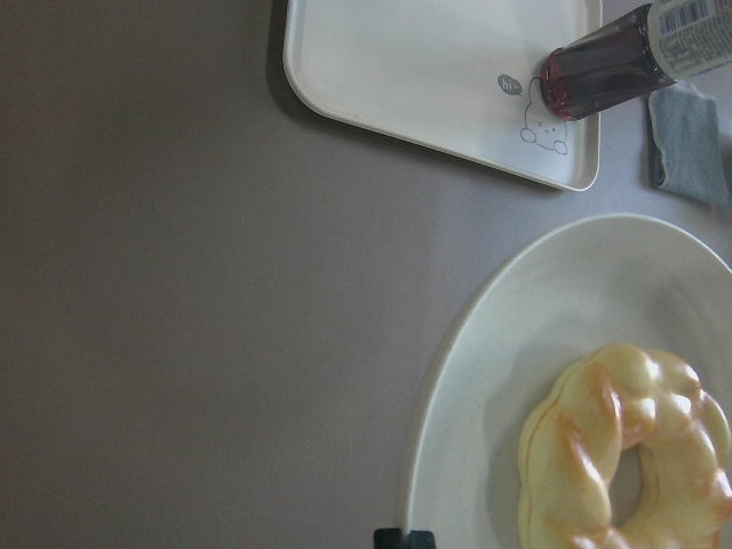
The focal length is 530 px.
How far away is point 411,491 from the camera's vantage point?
164 millimetres

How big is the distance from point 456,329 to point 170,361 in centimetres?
18.7

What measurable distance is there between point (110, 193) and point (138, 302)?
6.1 cm

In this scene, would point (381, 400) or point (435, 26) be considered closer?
point (381, 400)

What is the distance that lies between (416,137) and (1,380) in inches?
11.46

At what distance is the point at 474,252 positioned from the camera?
420 millimetres

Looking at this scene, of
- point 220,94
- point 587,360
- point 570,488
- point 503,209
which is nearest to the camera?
point 570,488

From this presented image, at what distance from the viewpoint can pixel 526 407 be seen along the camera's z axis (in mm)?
196

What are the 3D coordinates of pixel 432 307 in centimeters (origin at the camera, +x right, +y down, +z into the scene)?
(4.9, 2.2, 39.5)

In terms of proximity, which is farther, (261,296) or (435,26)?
(435,26)

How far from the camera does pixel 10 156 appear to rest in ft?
0.87

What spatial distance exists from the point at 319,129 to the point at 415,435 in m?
0.24

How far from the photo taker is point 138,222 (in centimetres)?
29.4

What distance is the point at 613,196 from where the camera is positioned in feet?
1.70

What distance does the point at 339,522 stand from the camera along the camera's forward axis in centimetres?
34.5

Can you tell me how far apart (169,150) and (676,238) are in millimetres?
259

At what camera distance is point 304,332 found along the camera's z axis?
13.41 inches

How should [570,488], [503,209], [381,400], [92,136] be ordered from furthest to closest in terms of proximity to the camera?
1. [503,209]
2. [381,400]
3. [92,136]
4. [570,488]

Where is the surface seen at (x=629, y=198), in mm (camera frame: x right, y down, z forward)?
(263, -79, 531)

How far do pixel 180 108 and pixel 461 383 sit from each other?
234mm

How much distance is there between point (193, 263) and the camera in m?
0.31

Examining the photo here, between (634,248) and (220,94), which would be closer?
(634,248)

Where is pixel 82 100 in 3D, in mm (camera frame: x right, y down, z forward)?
(-151, -95, 283)
